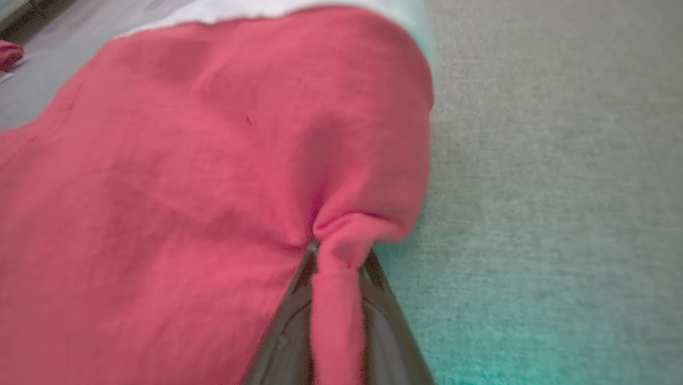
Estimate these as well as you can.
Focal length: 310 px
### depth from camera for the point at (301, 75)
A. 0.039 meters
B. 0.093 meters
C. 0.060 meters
B. 0.093 meters

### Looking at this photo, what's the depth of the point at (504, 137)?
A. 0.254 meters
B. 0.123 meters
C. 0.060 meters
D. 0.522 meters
B. 0.123 meters

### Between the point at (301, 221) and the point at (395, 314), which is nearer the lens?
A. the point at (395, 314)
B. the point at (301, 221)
A. the point at (395, 314)

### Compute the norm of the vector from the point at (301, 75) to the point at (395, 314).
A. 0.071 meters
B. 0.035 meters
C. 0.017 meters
A. 0.071 meters

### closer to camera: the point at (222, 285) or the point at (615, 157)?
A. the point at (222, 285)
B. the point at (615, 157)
A. the point at (222, 285)

